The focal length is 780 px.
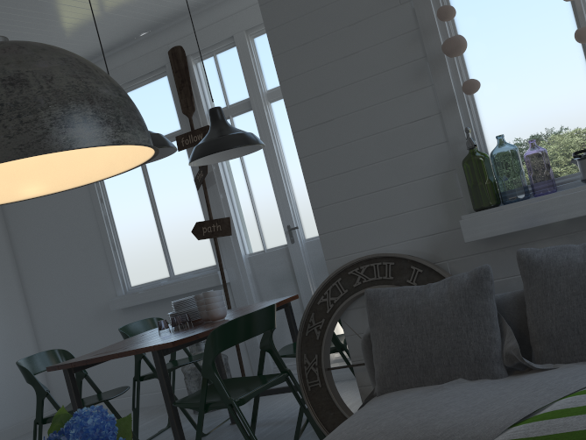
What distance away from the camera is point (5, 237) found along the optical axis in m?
9.01

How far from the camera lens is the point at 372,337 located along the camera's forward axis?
3633 mm

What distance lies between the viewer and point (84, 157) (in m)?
2.04

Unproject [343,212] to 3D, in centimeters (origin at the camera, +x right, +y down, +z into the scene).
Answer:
(28, -4, 430)

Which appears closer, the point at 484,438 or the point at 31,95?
the point at 31,95

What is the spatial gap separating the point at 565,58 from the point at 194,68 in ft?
14.8

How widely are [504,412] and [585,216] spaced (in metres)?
1.33

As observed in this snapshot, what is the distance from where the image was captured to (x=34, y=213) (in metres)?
8.81

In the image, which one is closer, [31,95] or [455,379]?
[31,95]

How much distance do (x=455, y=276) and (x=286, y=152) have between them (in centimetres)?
388

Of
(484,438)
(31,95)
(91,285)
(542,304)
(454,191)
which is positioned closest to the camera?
(31,95)

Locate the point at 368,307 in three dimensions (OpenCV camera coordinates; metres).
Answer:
(0.36, 0.42, 3.68)

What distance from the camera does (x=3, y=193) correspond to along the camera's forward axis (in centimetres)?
201

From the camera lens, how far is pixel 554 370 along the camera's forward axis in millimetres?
3119

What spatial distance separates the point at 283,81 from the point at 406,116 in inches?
30.1

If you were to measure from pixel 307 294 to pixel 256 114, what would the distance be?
1.73m

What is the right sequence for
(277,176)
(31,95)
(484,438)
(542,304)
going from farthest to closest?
(277,176), (542,304), (484,438), (31,95)

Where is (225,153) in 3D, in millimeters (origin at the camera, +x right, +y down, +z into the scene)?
(-579, -566, 6693)

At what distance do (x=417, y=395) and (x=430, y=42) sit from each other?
179 cm

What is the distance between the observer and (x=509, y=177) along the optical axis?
34.6 ft

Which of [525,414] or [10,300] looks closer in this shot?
[525,414]

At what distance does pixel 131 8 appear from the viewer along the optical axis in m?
6.94

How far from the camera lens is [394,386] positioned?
11.4 ft
